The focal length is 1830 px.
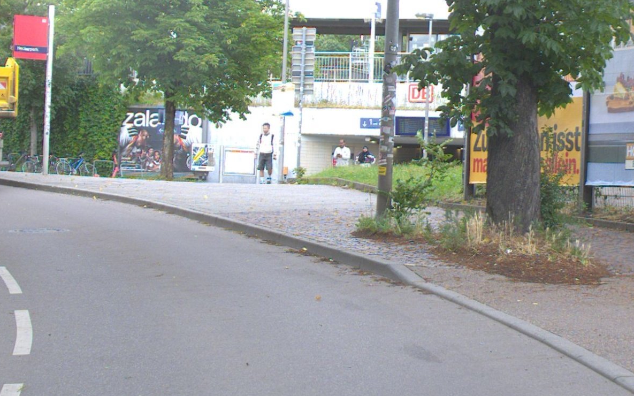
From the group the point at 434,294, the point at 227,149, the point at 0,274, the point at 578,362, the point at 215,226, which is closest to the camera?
the point at 578,362

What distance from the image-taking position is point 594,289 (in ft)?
55.8

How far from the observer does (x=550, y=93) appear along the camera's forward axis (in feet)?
64.2

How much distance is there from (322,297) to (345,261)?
3.81 meters

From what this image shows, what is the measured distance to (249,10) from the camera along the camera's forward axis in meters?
55.4

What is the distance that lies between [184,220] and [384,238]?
673 centimetres

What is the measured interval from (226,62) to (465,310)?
3939cm

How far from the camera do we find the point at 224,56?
53.6m

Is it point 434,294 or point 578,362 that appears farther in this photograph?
point 434,294

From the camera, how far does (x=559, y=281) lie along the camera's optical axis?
17.5 metres

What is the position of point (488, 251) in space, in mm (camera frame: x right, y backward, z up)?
(1780, -18997, -549)

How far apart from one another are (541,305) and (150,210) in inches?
644

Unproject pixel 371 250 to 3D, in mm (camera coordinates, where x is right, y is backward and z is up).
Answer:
(612, -20756, -591)

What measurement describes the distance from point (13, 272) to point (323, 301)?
452 cm

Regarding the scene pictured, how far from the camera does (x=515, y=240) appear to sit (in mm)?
19238

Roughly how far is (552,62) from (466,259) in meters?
2.25

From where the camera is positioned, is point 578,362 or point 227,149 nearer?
point 578,362

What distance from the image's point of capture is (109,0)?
2076 inches

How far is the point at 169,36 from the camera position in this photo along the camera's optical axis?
53664 mm

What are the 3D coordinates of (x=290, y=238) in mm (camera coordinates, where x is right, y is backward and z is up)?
(-331, -23488, -512)

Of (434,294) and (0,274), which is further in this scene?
(0,274)

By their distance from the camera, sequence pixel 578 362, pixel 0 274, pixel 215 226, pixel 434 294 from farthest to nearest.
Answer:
pixel 215 226, pixel 0 274, pixel 434 294, pixel 578 362

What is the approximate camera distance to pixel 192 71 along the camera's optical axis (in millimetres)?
55112
